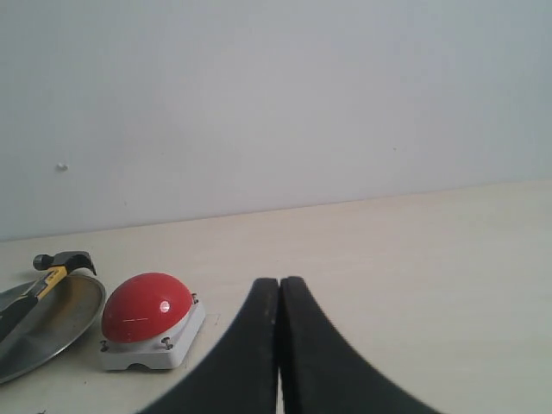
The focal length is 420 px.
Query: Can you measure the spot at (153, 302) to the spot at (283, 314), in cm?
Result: 35.6 cm
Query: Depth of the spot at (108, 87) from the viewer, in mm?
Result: 669 mm
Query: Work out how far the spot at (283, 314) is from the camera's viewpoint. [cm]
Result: 9.7 cm
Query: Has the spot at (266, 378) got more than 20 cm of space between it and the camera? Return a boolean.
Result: False
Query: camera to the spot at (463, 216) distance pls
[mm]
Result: 587 mm
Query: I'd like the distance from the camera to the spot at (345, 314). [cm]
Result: 43.9 cm
